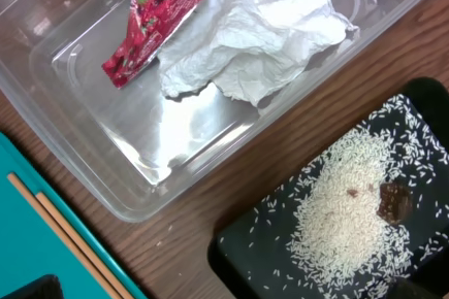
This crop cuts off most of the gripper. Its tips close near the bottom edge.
How deep is the red wrapper relative to the fingertips, in the gripper's pointing direction?
That'd be 0.246 m.
How deep is the black tray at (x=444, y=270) relative to the fingertips, in the gripper's pointing direction?
That'd be 0.202 m.
If you want to line up with the red wrapper, is it a left or a right move?
That's left.
